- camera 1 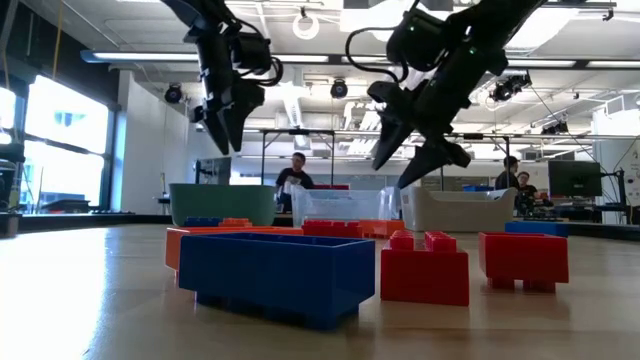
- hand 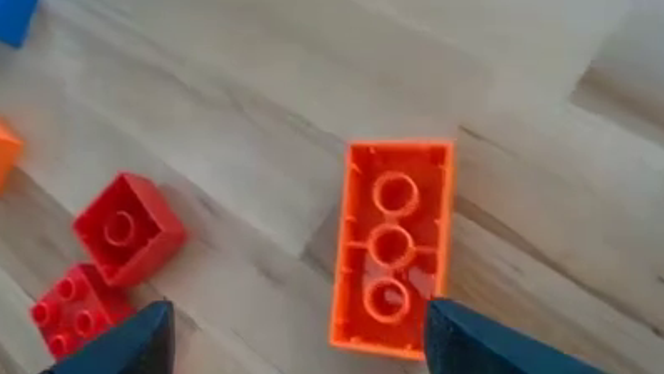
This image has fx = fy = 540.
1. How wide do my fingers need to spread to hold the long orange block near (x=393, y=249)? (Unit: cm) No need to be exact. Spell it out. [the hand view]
three centimetres
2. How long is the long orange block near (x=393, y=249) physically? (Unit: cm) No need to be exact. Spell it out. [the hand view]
six centimetres
